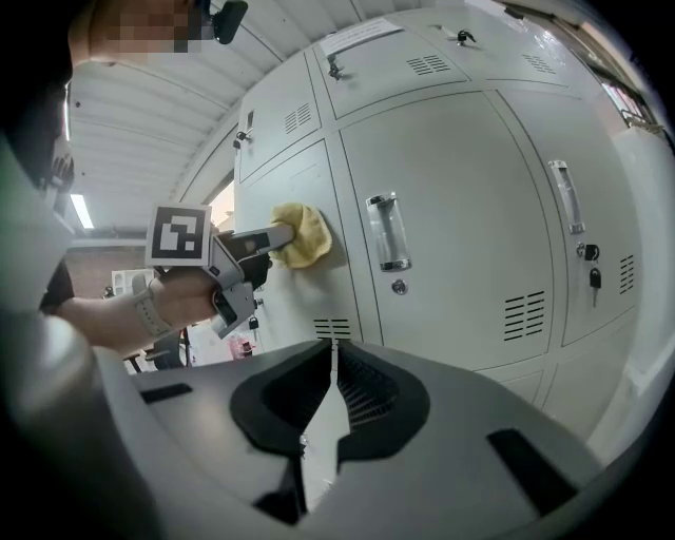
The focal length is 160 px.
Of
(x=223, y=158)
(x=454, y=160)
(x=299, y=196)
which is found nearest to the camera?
(x=454, y=160)

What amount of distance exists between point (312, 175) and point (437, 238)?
0.741 feet

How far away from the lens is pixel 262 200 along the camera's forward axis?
0.320 m

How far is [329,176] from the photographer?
24.5cm

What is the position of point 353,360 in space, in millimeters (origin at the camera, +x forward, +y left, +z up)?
(83, -10, -54)

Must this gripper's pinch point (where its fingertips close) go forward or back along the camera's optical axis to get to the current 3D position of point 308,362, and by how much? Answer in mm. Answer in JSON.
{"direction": "back", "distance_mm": 28}

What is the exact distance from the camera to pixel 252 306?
0.629ft

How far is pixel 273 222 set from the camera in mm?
232

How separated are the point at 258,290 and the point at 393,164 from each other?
1.167 ft

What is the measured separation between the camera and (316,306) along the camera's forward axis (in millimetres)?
269

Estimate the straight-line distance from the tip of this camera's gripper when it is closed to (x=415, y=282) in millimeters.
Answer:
147

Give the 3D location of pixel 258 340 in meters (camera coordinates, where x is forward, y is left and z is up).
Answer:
(0.351, 0.194, -0.186)

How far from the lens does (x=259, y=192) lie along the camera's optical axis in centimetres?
32.3

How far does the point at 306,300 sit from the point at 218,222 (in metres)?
2.341

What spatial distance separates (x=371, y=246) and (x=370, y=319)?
0.108 m

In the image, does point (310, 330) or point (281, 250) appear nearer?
point (281, 250)

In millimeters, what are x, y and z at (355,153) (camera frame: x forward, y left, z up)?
(223, -30, 178)

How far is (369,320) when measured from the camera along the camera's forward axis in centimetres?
22.9

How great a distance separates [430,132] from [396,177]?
0.092 metres

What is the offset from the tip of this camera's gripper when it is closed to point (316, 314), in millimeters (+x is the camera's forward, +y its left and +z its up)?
(164, 28, -34)

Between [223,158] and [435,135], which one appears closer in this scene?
[435,135]

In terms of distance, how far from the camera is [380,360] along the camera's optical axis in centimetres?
7.5

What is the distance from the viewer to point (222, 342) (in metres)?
1.139

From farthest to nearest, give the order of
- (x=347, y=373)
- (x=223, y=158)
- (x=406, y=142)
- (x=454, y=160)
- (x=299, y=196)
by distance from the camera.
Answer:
(x=223, y=158), (x=299, y=196), (x=406, y=142), (x=454, y=160), (x=347, y=373)

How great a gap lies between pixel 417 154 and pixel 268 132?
359 mm

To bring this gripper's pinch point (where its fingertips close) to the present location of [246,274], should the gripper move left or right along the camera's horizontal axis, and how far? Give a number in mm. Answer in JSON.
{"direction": "left", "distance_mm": 119}

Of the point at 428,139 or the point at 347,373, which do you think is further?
the point at 428,139
